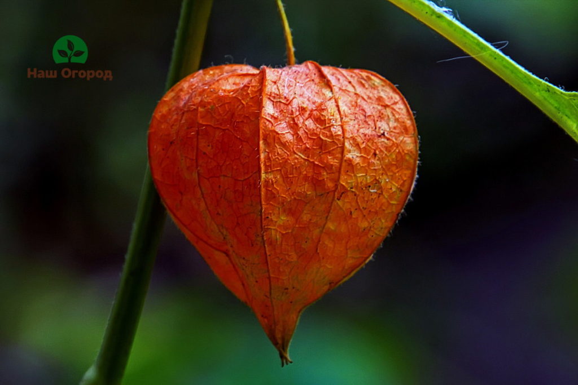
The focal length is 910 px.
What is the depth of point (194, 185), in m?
0.157
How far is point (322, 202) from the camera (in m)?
0.155
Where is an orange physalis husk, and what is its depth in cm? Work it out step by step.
Position in the image: (283, 177)
Opposite edges: (148, 140), (401, 209)
Apparent size = √((401 - 148)² + (209 - 140)²) = 262 px
Real size ≈ 4.5 cm
Distance = focal length · real size / apparent size = 910 · 4.5 / 262 = 15.6 cm
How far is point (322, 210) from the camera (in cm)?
15.5
